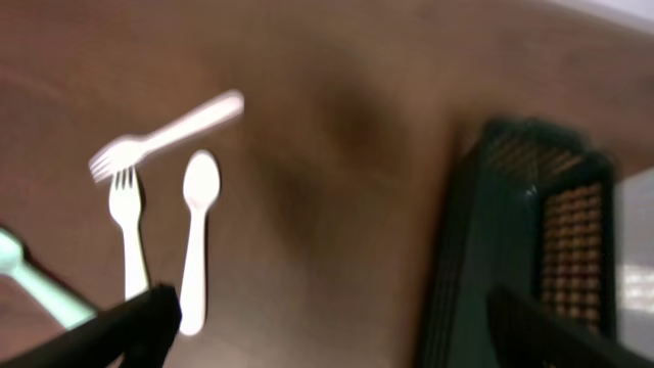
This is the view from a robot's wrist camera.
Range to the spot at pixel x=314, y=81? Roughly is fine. 15 in.
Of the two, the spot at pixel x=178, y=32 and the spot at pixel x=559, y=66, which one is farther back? The spot at pixel x=559, y=66.
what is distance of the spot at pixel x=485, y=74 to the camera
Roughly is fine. 16 in.
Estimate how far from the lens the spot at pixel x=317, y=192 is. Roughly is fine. 13 in.
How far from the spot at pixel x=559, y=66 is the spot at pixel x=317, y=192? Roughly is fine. 14 in.
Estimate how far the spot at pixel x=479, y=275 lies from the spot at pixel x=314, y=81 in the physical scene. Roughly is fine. 11 in.
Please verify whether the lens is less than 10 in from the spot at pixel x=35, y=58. Nope.
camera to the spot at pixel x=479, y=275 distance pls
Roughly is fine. 13 in.
